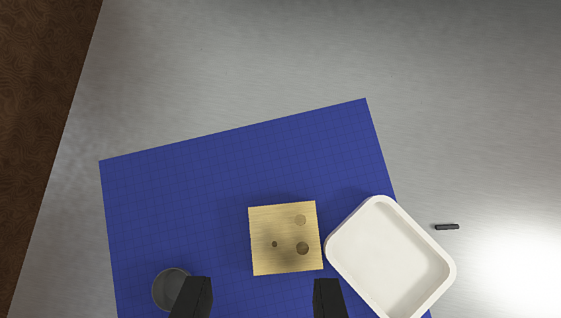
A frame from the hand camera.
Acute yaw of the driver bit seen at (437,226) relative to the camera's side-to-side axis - 3°
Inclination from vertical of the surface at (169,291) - 90°
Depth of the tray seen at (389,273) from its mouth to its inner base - 1.7 centimetres
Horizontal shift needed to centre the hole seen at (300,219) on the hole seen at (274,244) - 4.7 centimetres
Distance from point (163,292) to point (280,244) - 17.8 centimetres
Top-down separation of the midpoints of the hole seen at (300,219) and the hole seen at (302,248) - 3.7 centimetres
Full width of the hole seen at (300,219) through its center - 1.6 centimetres
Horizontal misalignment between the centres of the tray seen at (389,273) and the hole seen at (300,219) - 12.8 centimetres
